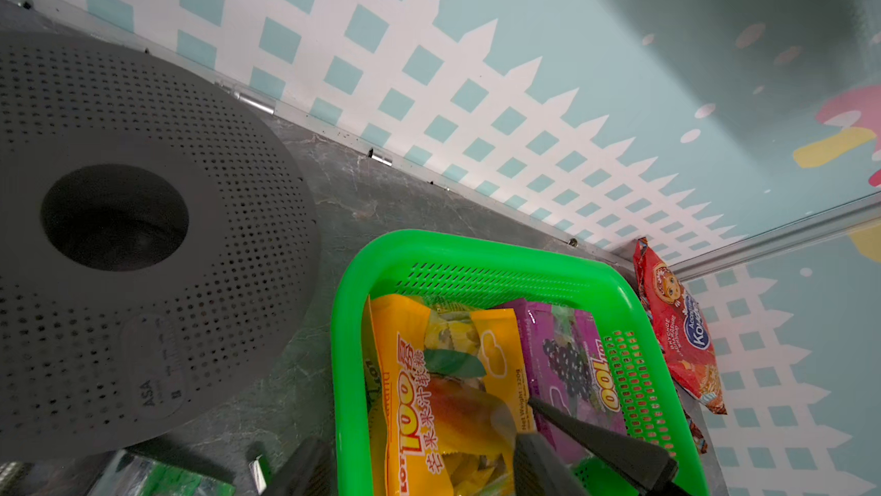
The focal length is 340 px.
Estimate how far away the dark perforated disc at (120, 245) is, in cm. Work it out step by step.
Real size: about 20.2 cm
Edges: (120, 46), (120, 446)
Apparent size = 446 - 46 = 400 px
Depth = focal length * real size / apparent size = 340 * 20.2 / 400 = 17.2 cm
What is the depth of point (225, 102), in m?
0.226
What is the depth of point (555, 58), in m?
0.336
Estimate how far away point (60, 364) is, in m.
0.141
